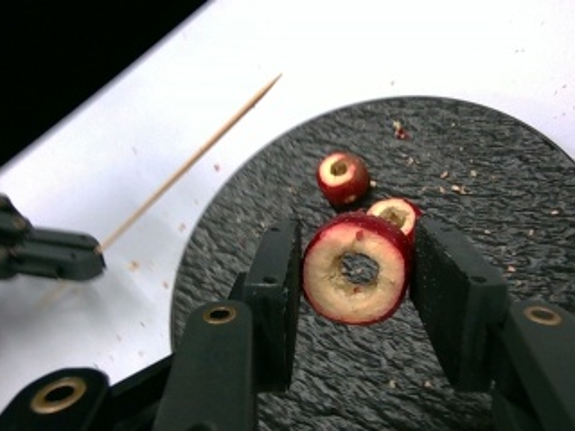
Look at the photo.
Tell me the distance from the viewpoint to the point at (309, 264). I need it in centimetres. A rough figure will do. 10
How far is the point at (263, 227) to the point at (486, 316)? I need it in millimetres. 174
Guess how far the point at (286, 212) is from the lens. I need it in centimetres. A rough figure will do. 23
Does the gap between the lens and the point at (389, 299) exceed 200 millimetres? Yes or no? No.
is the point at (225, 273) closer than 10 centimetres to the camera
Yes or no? No.
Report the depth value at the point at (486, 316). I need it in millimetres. 67
